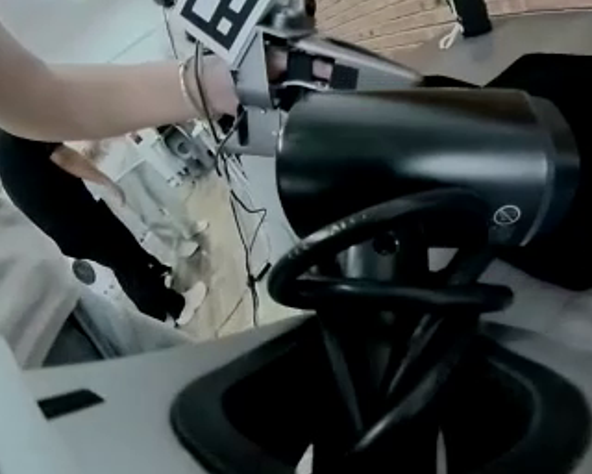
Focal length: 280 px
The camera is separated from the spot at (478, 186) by 0.08 m.
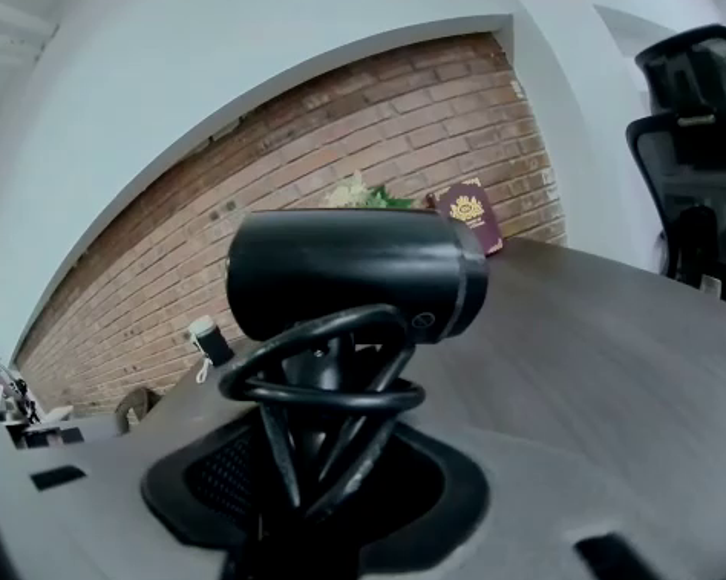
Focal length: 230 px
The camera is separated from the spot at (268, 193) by 0.64 m.
